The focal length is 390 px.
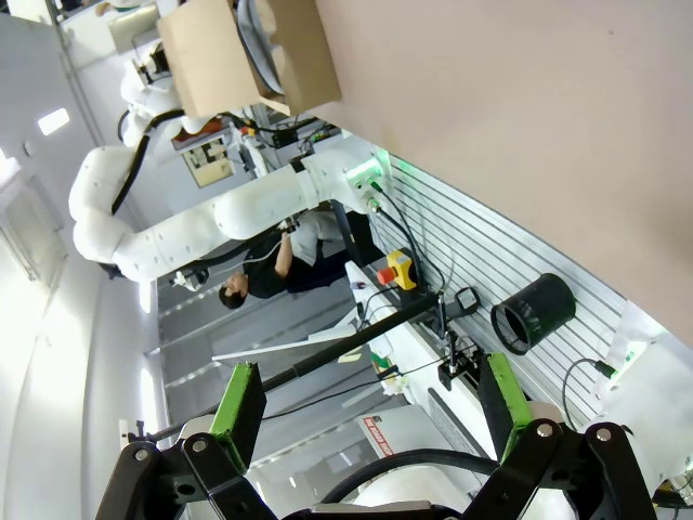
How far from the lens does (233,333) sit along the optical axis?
391.1 cm

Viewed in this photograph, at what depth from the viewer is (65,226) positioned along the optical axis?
9.923ft

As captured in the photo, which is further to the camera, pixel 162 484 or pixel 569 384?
pixel 569 384

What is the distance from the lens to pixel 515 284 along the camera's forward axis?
619 mm

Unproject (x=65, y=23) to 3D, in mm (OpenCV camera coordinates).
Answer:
(-3818, -3329, 3569)

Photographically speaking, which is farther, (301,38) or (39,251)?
(39,251)

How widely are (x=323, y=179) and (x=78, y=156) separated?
447.9 centimetres

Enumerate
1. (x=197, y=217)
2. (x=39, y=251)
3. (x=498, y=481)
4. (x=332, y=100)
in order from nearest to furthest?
1. (x=498, y=481)
2. (x=332, y=100)
3. (x=197, y=217)
4. (x=39, y=251)

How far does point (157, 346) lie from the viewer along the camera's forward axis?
152.20 inches

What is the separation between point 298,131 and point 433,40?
2.406 meters

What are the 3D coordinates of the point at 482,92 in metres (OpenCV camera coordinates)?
(0.113, -0.146, 0.292)

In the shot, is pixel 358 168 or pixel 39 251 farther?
pixel 39 251

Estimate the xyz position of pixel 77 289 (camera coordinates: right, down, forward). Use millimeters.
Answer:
(-2356, 186, 2884)

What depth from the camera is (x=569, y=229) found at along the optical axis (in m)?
0.273

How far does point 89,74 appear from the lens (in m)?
4.136

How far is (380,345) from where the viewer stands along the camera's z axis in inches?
49.14

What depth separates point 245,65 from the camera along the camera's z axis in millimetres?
681

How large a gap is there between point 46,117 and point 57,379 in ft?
9.557

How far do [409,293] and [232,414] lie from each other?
0.914 m

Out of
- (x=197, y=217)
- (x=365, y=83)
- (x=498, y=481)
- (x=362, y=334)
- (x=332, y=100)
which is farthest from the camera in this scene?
(x=197, y=217)

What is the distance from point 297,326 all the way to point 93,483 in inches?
92.61

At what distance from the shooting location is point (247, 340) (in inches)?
148.60

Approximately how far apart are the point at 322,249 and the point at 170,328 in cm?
215.3
